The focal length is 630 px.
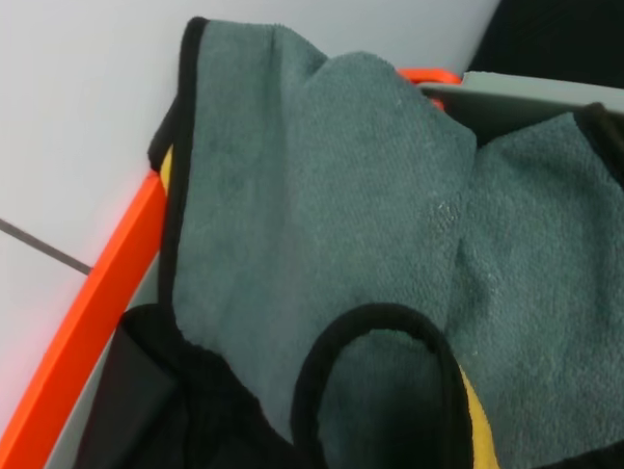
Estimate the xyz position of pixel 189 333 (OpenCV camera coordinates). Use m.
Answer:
(-0.059, 0.048, 0.303)

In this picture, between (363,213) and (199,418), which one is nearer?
(363,213)

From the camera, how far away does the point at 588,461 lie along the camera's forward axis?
200 millimetres

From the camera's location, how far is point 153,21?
28.1 centimetres

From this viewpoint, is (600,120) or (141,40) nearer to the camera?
(600,120)

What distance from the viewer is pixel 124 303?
0.305 m

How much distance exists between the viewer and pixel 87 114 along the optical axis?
0.887 ft

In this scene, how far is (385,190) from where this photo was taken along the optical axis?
0.225 m

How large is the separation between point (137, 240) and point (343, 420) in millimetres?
140

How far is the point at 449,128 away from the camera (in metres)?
0.224

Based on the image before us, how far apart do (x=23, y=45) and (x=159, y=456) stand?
7.55 inches

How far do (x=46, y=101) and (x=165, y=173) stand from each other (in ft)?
0.192

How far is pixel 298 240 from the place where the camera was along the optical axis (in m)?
0.234

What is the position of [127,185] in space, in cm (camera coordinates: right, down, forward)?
(-8.6, -2.3, 29.5)

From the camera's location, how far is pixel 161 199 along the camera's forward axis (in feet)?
0.994

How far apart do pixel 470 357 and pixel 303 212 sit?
7.7 centimetres

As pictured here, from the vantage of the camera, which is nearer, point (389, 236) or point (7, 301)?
point (389, 236)

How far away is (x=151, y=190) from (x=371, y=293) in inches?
5.06

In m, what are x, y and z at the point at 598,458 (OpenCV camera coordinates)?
(0.089, 0.069, 0.199)

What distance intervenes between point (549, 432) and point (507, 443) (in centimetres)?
1.4

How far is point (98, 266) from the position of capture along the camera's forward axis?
293 mm
